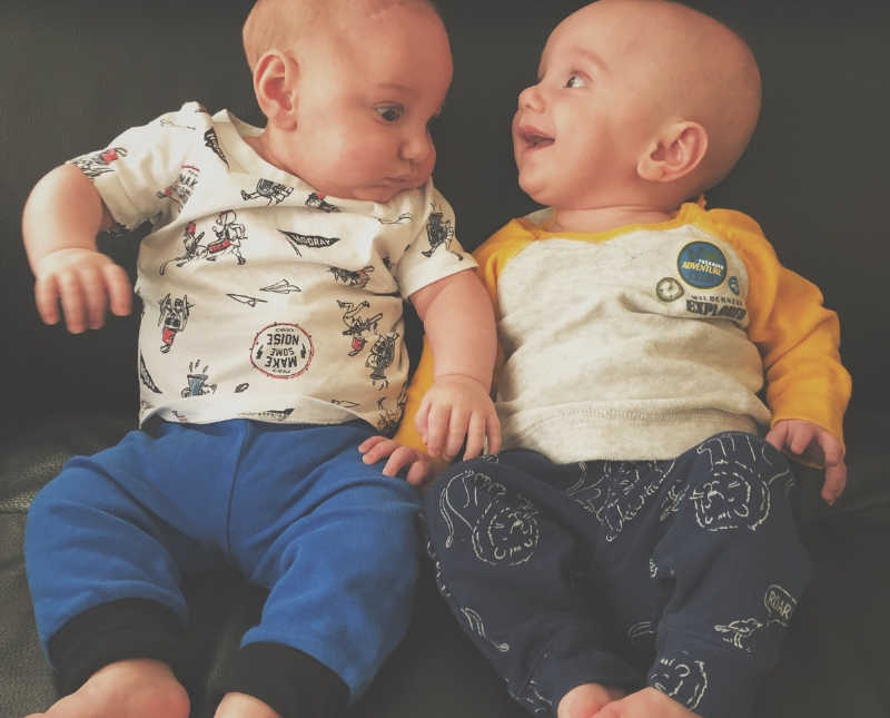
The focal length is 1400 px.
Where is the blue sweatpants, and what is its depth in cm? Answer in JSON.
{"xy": [243, 527], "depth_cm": 86.0}
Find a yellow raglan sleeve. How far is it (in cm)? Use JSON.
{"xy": [791, 332], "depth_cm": 96.1}
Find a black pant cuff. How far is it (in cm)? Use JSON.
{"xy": [112, 639], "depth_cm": 76.4}
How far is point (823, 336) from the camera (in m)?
0.960
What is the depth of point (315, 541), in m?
0.827
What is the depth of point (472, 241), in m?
1.032
